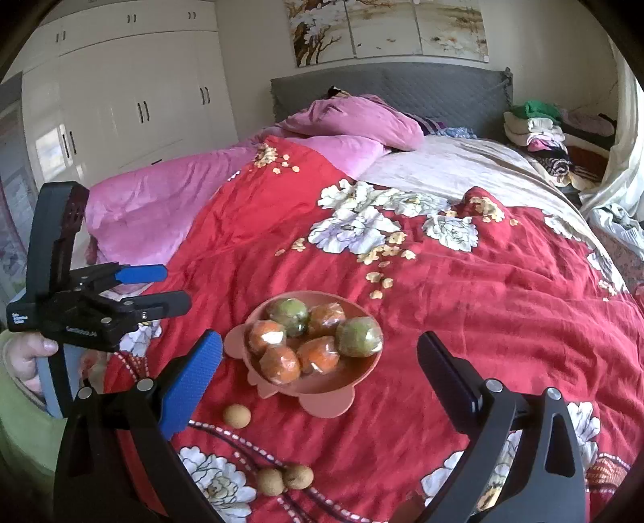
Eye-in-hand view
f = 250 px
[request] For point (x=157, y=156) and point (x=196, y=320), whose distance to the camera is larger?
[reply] Point (x=157, y=156).
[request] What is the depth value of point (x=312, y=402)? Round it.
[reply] Roughly 19 centimeters.
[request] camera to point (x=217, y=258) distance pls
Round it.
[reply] Roughly 42 centimeters.
